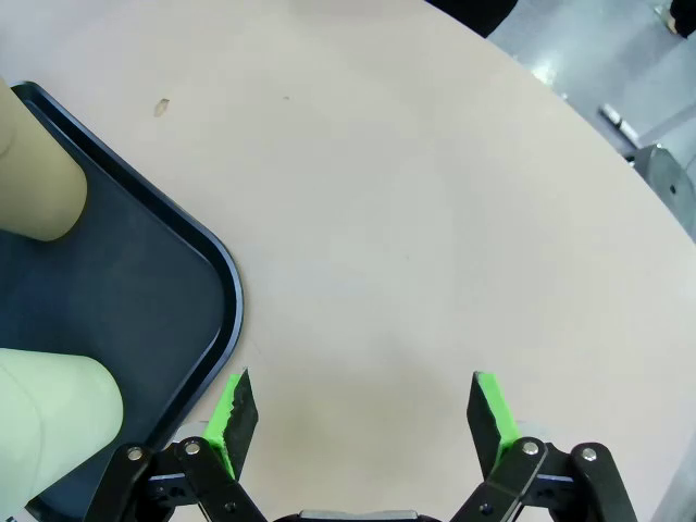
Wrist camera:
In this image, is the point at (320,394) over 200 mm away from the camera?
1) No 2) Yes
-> 2
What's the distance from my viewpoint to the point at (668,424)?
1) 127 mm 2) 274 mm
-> 2
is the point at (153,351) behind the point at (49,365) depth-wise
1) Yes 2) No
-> 1
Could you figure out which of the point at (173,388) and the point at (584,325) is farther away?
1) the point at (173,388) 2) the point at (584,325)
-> 2
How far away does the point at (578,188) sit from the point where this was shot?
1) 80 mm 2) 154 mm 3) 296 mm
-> 3
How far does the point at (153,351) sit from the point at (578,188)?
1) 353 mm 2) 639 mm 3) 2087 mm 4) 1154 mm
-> 1
